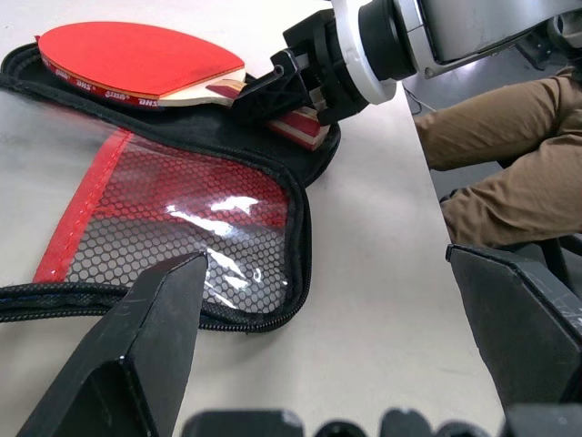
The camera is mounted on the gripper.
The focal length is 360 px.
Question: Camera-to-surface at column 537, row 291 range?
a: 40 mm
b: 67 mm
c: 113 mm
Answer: b

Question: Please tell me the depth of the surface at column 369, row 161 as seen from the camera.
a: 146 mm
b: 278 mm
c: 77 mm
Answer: b

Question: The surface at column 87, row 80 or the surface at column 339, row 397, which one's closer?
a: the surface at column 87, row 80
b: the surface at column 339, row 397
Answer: b

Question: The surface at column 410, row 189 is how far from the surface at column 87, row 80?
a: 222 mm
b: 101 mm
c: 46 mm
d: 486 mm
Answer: a

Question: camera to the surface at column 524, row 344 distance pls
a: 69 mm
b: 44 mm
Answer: a

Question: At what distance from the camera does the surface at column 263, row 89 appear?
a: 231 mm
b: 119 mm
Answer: a

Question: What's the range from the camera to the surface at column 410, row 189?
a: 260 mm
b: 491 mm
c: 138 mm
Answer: a

